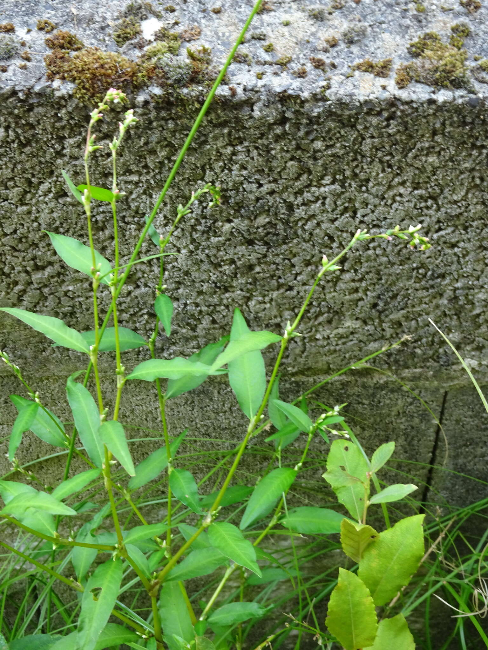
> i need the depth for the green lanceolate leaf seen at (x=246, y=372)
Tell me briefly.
Maybe 43.6 cm.
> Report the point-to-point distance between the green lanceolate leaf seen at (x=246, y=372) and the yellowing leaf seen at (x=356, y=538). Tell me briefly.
roughly 11.6 cm
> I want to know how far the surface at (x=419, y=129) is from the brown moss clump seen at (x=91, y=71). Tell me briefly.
Approximately 20.6 cm.
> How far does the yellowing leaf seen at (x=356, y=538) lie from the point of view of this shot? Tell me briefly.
Somewhere near 40.7 cm.
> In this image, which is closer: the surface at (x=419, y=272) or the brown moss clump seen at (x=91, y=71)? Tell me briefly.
The brown moss clump seen at (x=91, y=71), it seems.
